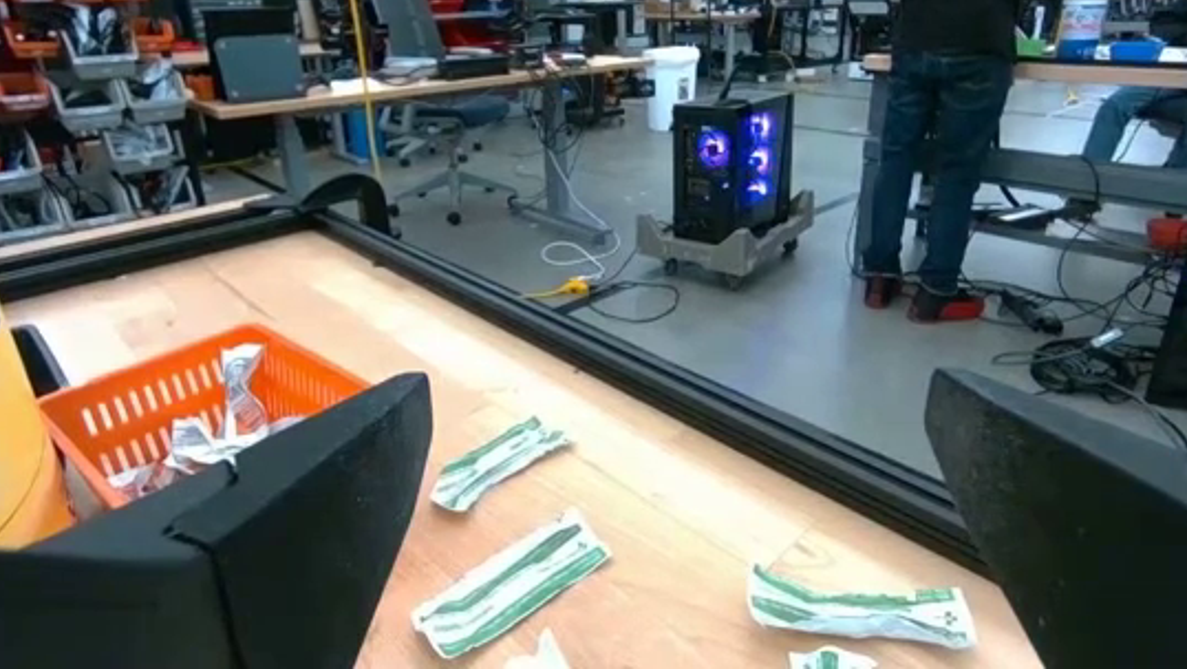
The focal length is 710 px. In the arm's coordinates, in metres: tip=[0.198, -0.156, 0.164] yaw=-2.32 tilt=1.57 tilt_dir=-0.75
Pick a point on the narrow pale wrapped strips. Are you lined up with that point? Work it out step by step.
Narrow pale wrapped strips: pixel (499, 460)
Spot straight below the gripper: below the image
Offset right in the image: about -0.075 m
Offset up in the image: about 0.231 m
Image right, in the arm's axes = (cos(yaw), sin(yaw)) = (cos(-2.32), sin(-2.32)) = (-0.681, -0.732)
Image up, in the arm's axes = (-sin(yaw), cos(yaw)) = (0.732, -0.681)
Move = offset right * image right + offset up * image up = -0.075 * (-0.681, -0.732) + 0.231 * (0.732, -0.681) = (0.220, -0.102) m
Goal = tip + move = (0.198, -0.156) + (0.220, -0.102) = (0.418, -0.258) m
Length of the move = sqrt(0.220^2 + (-0.102)^2) = 0.242 m
Lined up (within 0.02 m)? 0.242 >= 0.02, so no
